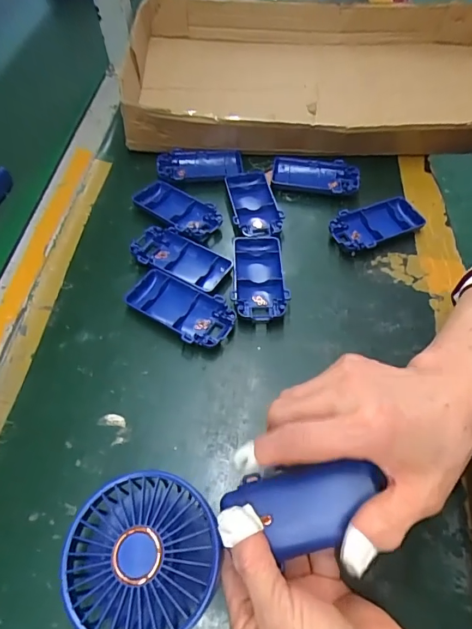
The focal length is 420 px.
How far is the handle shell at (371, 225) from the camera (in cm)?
42.3
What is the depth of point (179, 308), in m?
0.356
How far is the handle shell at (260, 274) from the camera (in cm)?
38.5
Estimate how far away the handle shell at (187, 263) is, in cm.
39.2
